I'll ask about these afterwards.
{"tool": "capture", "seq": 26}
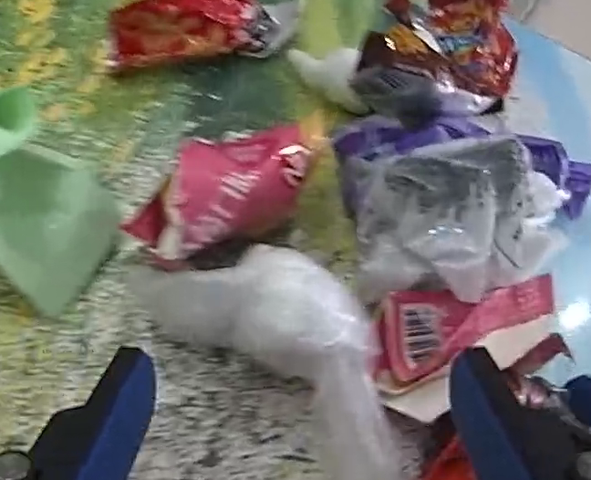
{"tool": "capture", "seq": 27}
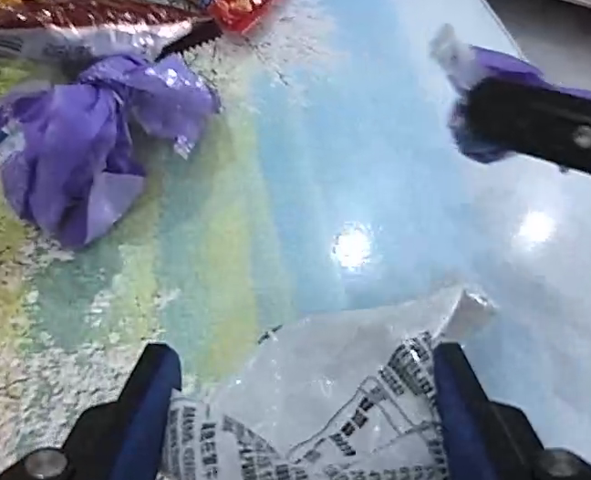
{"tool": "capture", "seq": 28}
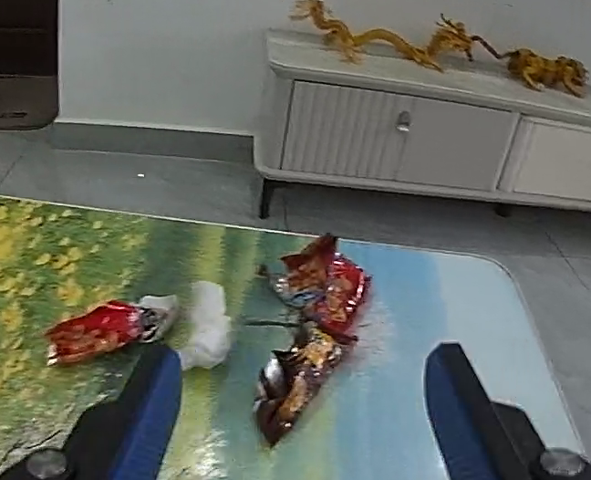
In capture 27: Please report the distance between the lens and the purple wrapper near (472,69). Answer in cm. 14.2
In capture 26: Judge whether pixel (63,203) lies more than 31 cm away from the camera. No.
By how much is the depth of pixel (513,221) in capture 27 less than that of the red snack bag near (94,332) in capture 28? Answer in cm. 13.3
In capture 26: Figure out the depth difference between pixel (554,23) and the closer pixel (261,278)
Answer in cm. 109.8
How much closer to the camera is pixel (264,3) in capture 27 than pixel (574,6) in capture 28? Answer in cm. 115.9
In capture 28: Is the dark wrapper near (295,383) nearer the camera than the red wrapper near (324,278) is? Yes.
